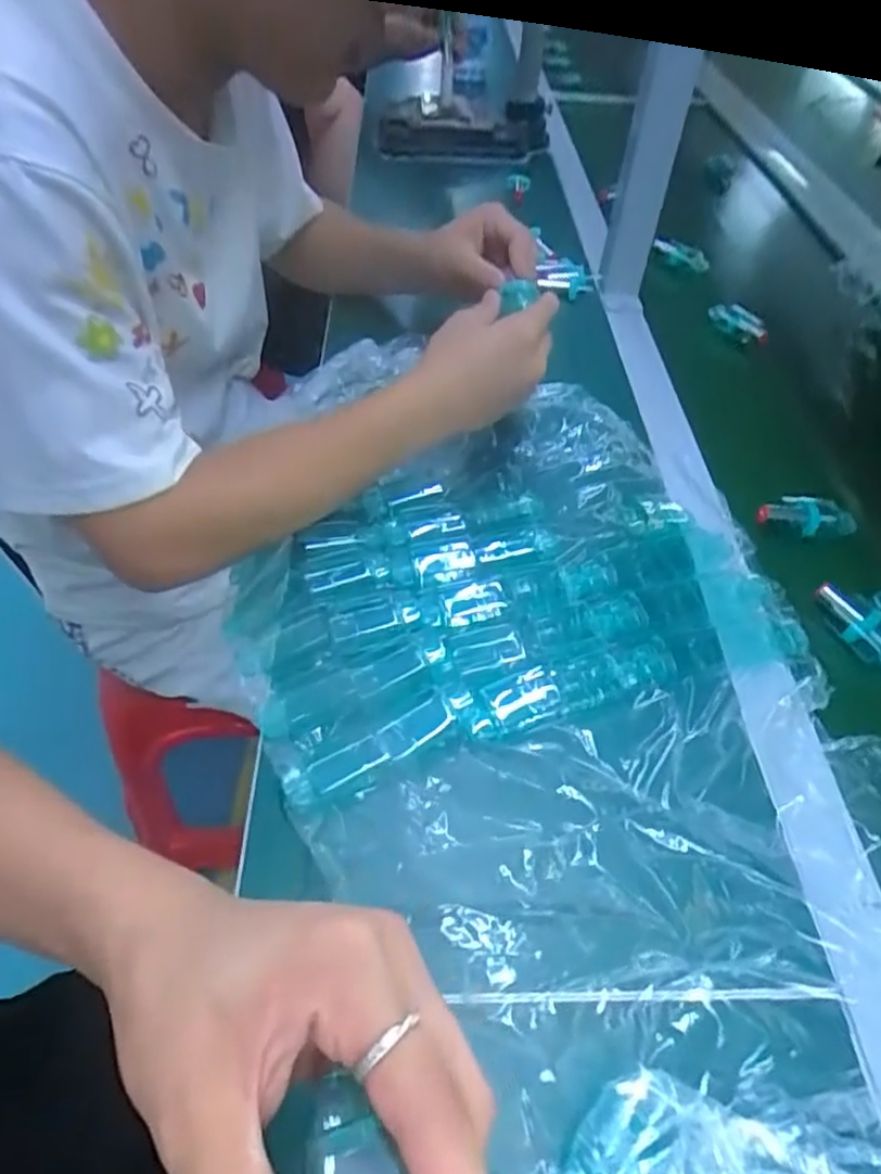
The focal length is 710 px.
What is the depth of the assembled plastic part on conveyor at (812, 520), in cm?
57.8
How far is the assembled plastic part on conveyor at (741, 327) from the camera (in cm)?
79.1
